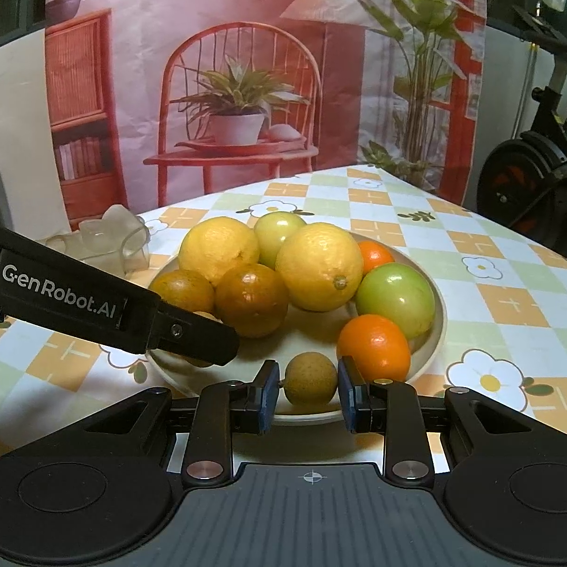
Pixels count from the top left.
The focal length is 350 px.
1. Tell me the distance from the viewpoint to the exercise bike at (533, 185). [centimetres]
Roughly 96.6 cm.
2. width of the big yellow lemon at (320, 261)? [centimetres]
I'd say 4.9 cm.
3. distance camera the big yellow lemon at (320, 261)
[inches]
About 7.8 in.
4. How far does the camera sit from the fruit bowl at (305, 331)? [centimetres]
It's 22.3 cm away.
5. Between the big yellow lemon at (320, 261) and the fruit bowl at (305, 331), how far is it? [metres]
0.050 m or so.
